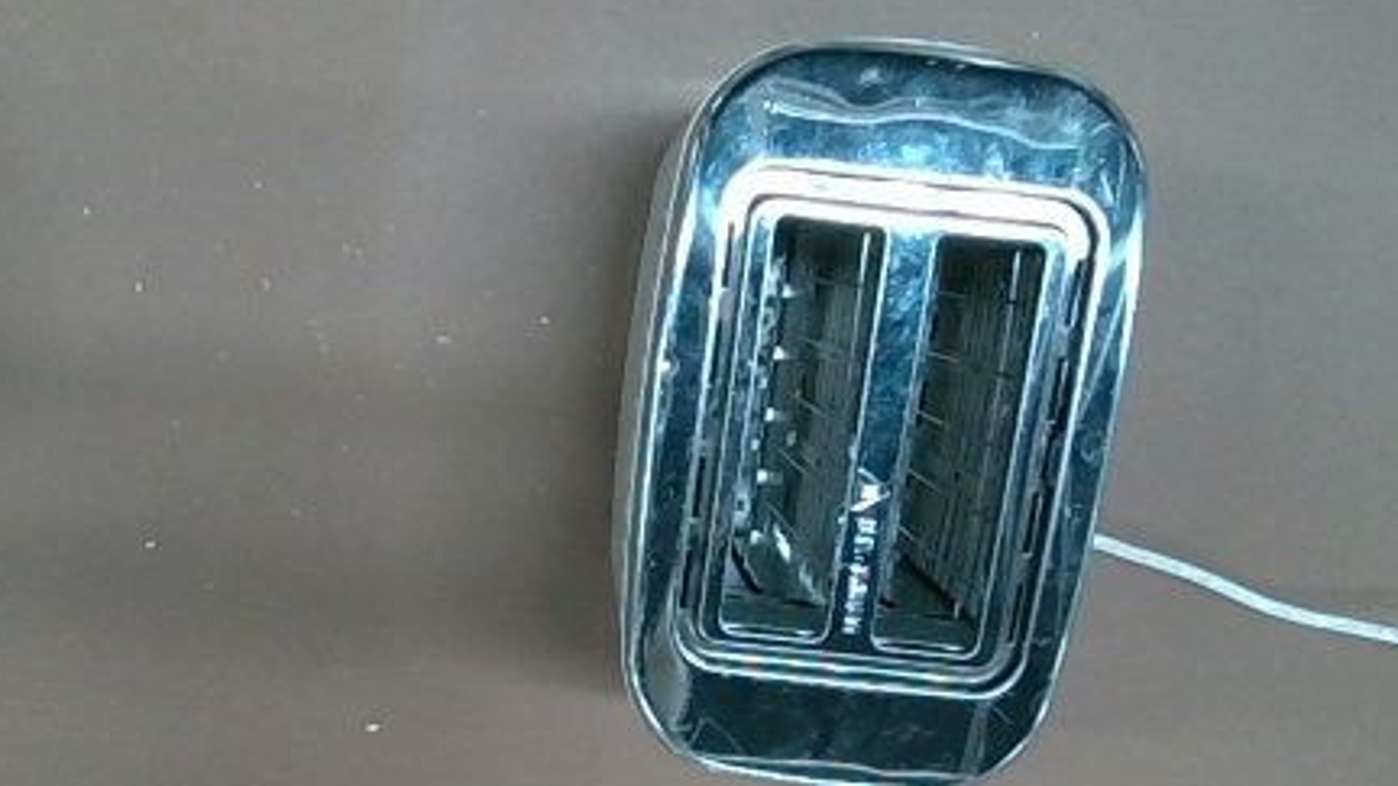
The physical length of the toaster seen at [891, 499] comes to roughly 24.5 cm.
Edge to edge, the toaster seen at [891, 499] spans 16.0 cm.
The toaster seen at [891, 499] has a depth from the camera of 41.3 cm.
